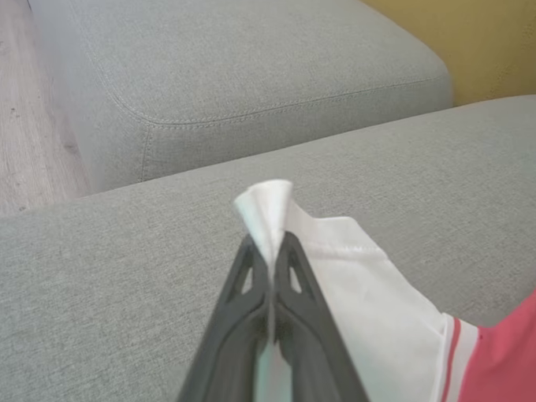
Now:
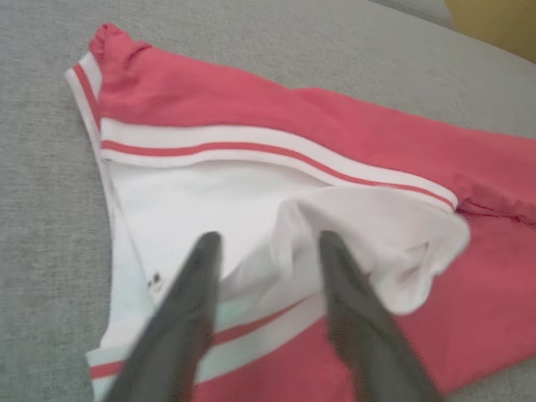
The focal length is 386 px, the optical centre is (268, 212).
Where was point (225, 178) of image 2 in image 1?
out of view
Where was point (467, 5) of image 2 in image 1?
[454, 42]
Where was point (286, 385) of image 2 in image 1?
out of view
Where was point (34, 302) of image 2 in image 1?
out of view
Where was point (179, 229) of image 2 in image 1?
out of view
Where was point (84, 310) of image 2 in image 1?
out of view
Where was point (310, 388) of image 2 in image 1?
out of view
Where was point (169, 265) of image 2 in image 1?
out of view
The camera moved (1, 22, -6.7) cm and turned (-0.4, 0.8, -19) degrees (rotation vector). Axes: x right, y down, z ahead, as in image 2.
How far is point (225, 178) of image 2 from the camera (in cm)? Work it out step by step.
Match in image 1: out of view, so can't triangulate
Estimated depth ≈ 16.4 cm
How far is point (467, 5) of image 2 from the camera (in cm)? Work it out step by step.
Match in image 1: (454, 42)
Lens distortion: small
Without the rotation = (454, 42) rotated by (0.4, -0.8, 19) degrees = (493, 109)
Parallax in y = 109 - 5 = 104 px
Pixels from centre = 109 - 212 = -103 px
Depth = (focal length · move down - pixels from centre · move ahead) / parallax = (386 · 22 - (-103) · (-6.7)) / 104 = (8492 - 690.1) / 104 = 7801.9 / 104 = 75.0 cm
